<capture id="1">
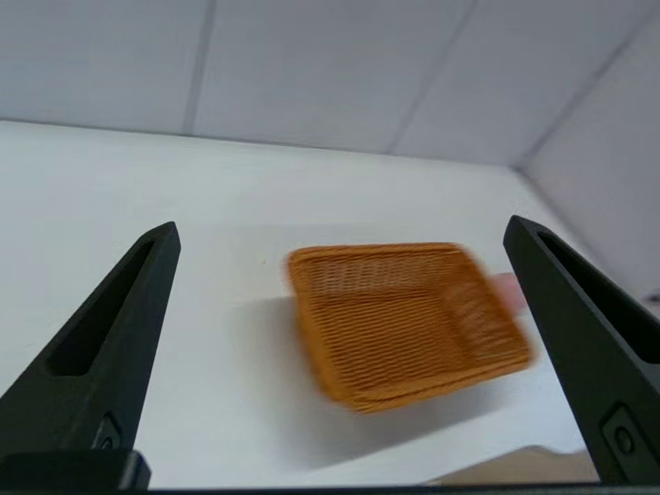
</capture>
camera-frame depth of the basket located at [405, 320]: 0.579 m
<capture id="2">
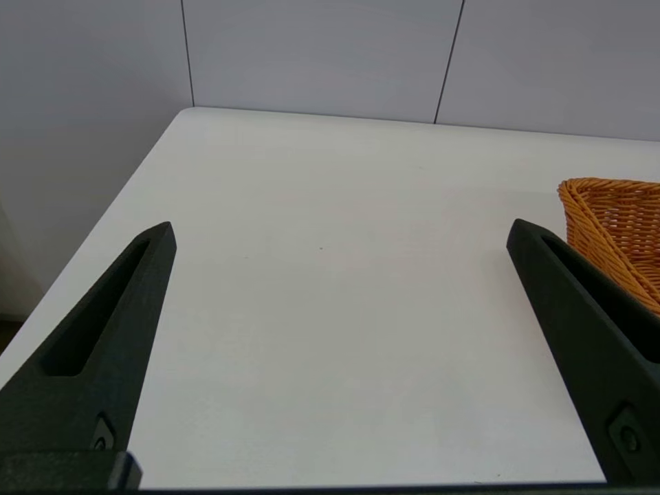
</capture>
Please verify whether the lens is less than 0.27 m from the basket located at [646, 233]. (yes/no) no
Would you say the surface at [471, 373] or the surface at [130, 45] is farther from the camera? the surface at [130, 45]
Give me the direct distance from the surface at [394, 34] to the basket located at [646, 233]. 0.402 m
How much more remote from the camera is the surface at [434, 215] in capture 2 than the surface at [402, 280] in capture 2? 0.088 m
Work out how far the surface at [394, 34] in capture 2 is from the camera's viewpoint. 0.622 m
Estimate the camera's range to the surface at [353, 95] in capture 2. 0.680 m
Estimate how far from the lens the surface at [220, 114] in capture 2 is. 0.661 m
